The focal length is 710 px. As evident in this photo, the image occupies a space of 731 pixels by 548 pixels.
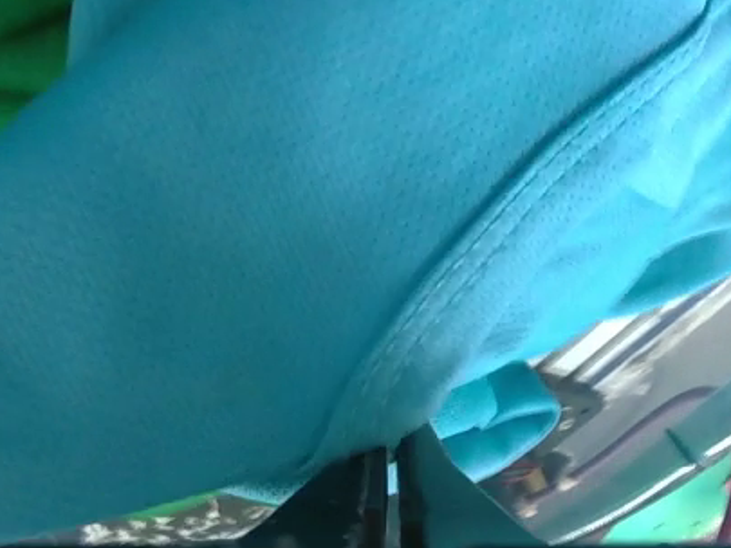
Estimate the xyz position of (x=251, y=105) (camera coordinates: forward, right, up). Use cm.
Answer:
(9.3, -1.4, 2.1)

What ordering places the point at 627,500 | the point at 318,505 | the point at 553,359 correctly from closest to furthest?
the point at 318,505 → the point at 627,500 → the point at 553,359

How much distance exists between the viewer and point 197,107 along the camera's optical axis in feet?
0.302

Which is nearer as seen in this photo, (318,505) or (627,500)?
(318,505)

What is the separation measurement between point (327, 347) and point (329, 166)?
27mm

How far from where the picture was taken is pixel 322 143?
0.096 m

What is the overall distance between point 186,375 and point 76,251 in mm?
23

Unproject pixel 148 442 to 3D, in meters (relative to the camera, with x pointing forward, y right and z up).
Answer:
(0.105, -0.032, -0.025)

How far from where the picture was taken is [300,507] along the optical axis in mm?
90

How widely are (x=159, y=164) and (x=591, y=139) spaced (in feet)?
0.202

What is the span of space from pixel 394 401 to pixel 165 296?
39 mm

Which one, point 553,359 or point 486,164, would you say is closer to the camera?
point 486,164

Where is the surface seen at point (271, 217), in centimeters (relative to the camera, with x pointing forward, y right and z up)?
(9.8, -1.3, 0.8)

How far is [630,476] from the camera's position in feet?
0.836

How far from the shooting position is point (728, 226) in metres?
0.181

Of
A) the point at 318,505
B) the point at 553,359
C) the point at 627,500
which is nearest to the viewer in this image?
the point at 318,505

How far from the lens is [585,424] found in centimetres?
39.3

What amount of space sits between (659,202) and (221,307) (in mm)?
84

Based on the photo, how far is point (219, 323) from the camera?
0.102m

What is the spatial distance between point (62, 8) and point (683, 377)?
0.379m

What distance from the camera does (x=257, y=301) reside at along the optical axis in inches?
4.02

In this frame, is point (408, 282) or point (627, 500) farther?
point (627, 500)

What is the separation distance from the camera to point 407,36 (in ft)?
0.305
